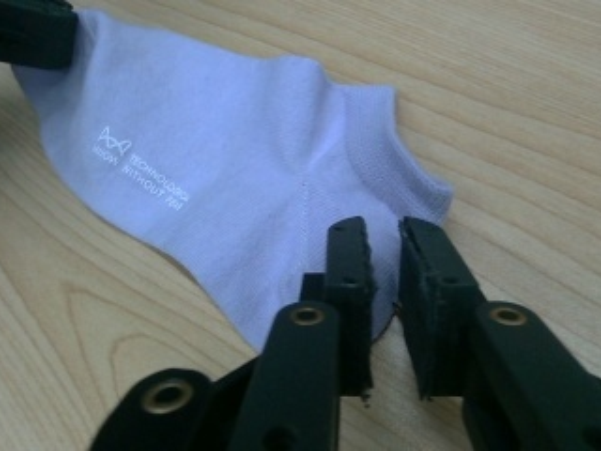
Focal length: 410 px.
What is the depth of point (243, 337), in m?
0.11
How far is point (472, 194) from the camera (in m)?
0.12
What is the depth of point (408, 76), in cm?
14.8
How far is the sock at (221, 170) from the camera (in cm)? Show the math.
True size ≈ 8.0 cm
Edges: (157, 247), (314, 63)
Size in pixels = √((314 − 157)² + (247 − 63)²) = 242 px
Distance from the camera = focal length × true size ÷ size in pixels = 410 × 8.0 ÷ 242 = 13.6 cm
